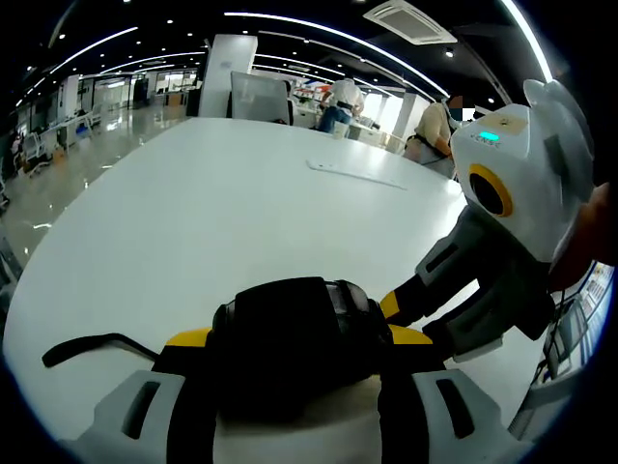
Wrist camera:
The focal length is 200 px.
<question>The point at <410, 158> and the black tape measure at <291, 354>: which one is nearer to the camera?</question>
<answer>The black tape measure at <291, 354>.</answer>
<question>how far the point at <448, 230> from the black tape measure at <291, 354>
Roughly is fine. Spell it out.</question>
<answer>Fifty centimetres.</answer>
<question>How far away from the viewer does the point at <399, 117> sit? Roughly is fine. Spell it out.</question>
<answer>Four hundred fifty-three centimetres.</answer>
<question>How far back from the lens is the point at <463, 332>? Roughly is fine. Spell it out.</question>
<answer>Eight centimetres.</answer>
